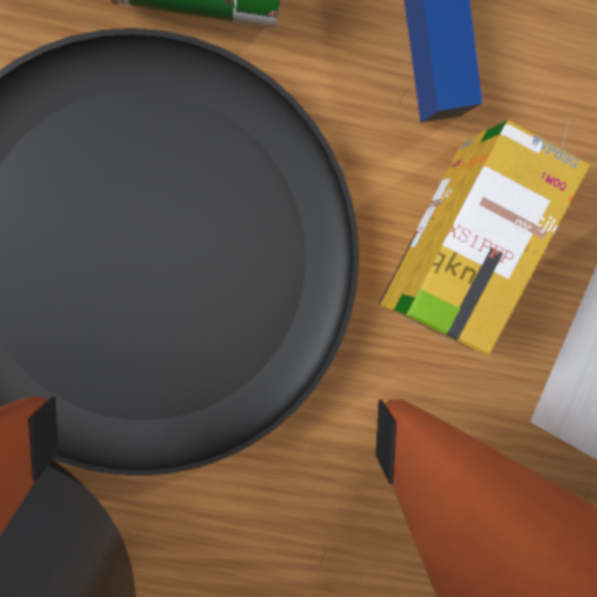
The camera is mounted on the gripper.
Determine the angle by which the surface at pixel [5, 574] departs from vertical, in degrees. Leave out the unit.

0

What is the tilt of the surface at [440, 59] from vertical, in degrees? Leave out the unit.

89

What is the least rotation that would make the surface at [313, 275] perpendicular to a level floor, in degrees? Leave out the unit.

74

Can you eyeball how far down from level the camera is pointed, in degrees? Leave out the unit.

81

